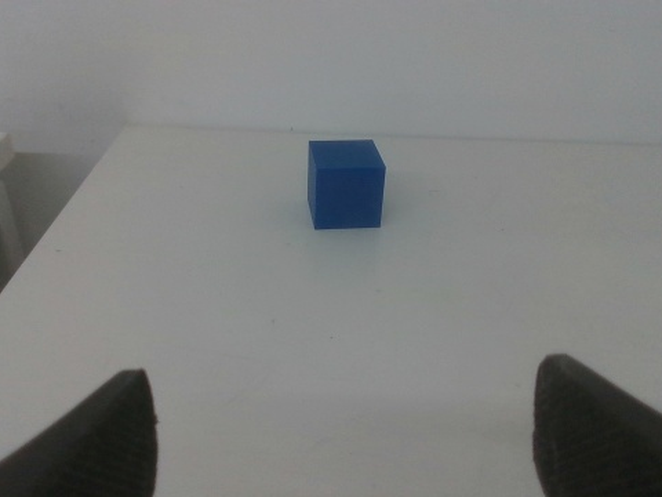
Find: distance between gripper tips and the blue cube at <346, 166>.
roughly 33.5 cm

